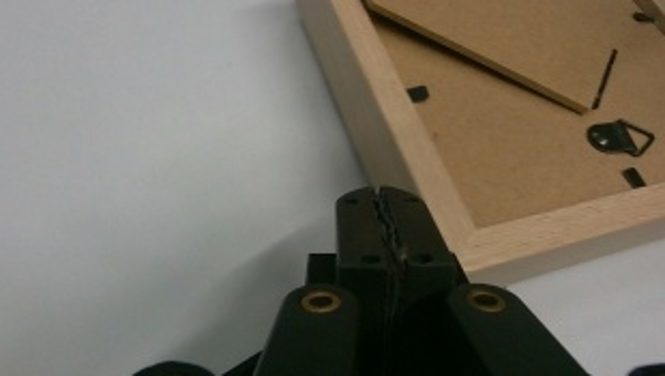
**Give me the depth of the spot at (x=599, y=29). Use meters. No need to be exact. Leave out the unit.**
0.15

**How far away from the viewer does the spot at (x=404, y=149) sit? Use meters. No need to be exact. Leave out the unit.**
0.10

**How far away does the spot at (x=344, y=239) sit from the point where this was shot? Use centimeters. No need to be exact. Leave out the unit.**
8

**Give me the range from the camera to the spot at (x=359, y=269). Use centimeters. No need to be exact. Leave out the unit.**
7

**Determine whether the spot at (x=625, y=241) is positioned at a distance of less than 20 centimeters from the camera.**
Yes.

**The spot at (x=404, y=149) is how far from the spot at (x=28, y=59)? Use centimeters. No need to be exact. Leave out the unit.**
13

